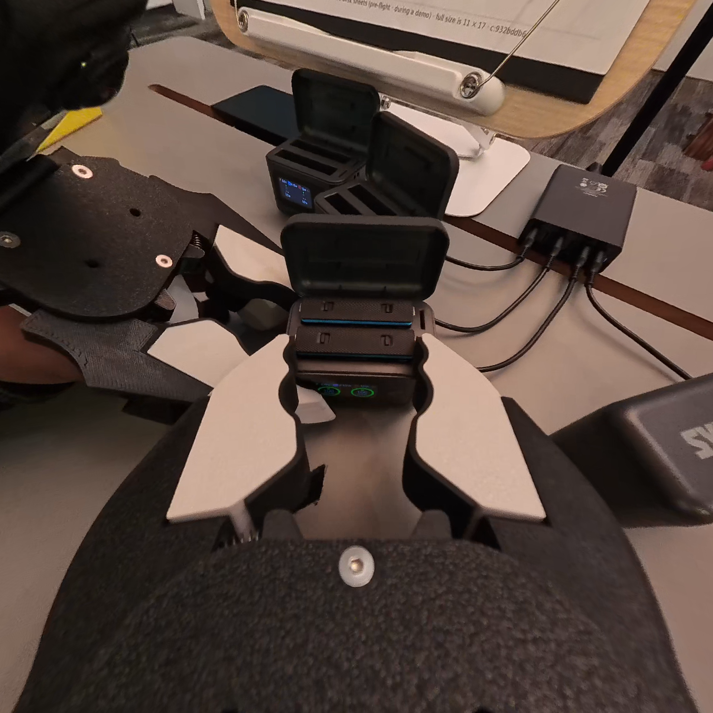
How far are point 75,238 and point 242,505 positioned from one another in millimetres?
115

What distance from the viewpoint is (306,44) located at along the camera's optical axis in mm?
206

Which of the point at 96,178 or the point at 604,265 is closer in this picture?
the point at 96,178

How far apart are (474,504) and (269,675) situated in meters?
0.044

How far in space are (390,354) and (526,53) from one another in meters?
0.182

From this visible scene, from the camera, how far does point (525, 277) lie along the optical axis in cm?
24.2

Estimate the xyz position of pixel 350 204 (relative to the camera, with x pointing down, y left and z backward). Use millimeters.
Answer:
(-106, 4, -208)

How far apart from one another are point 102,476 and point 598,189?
1.375 feet

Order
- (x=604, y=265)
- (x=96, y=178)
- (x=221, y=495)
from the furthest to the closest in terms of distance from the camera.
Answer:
(x=604, y=265) > (x=96, y=178) > (x=221, y=495)

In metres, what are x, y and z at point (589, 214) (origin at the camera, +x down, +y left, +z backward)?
(-0.115, -0.189, -0.242)

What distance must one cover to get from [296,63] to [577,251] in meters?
0.271

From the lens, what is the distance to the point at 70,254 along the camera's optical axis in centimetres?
10.4

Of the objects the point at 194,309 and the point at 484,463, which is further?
the point at 194,309

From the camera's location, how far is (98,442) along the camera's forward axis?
0.171 m

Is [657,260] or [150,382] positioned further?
[657,260]

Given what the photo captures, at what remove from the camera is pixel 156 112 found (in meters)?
0.383

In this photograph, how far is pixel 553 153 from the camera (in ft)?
5.500

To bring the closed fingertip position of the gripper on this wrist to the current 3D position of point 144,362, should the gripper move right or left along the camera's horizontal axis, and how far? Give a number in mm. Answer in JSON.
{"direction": "left", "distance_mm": 79}

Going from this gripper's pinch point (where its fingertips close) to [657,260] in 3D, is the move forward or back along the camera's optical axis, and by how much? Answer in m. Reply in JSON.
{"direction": "forward", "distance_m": 0.110}

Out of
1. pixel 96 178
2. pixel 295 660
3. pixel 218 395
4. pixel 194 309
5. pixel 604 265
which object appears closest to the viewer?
pixel 295 660

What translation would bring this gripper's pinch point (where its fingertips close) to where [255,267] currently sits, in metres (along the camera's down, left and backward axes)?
(-0.037, 0.052, -0.010)

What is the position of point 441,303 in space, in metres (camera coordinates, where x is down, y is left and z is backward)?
(-0.040, -0.064, -0.227)

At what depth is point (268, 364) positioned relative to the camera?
105mm

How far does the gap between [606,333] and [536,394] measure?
0.081 m

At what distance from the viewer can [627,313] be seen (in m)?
0.223

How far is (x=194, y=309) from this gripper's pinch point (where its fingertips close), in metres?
0.085

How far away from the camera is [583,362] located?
0.201 meters
